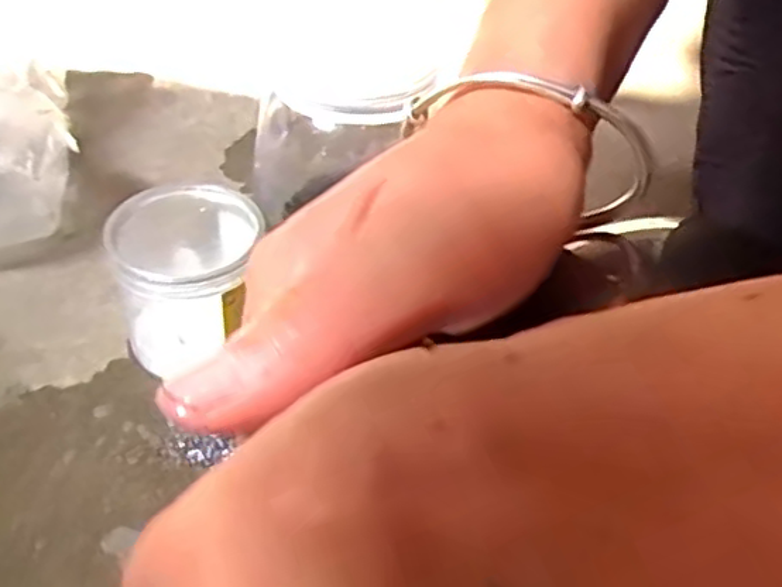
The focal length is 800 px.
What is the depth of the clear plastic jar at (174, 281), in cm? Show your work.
Opposite edges: (167, 185), (167, 379)
Actual size ≈ 11.3 cm
Size in the image = 379 − 185 = 194 px
Distance = focal length × actual size ÷ size in the image = 800 × 11.3 ÷ 194 = 46.6 cm
